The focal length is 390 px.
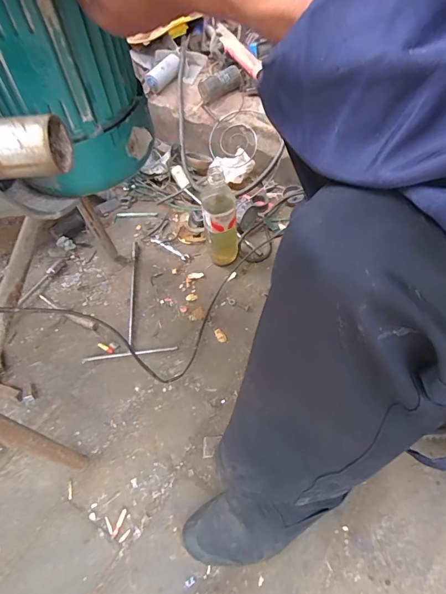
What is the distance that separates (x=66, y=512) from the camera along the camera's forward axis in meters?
0.59

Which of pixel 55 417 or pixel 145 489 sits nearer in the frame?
pixel 145 489

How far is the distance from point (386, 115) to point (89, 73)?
23.2cm

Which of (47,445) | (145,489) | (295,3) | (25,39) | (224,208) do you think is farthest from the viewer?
(224,208)

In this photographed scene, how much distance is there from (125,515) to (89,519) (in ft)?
0.18

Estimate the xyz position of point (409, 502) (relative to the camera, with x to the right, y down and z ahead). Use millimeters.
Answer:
(275, 304, 571)

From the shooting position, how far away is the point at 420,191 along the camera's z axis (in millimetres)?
181

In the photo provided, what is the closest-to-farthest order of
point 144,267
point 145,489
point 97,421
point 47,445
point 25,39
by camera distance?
point 25,39
point 47,445
point 145,489
point 97,421
point 144,267

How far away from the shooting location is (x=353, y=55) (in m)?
0.17

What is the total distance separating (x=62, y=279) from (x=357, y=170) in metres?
0.81

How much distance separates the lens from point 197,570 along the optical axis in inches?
21.00

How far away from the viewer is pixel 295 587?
0.52 meters

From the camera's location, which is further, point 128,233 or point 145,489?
point 128,233

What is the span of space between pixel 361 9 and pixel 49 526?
2.299ft

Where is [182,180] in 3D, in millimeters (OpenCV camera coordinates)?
(-106, -311, 1026)

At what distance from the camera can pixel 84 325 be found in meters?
0.79

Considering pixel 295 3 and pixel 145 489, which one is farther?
pixel 145 489

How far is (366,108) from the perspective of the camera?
0.18m

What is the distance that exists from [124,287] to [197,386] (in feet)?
0.96

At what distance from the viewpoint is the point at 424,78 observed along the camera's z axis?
164 mm

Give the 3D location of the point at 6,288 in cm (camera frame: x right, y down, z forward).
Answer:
(-27.0, -1.1, 48.3)

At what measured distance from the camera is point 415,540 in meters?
0.54

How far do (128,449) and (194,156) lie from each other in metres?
0.79
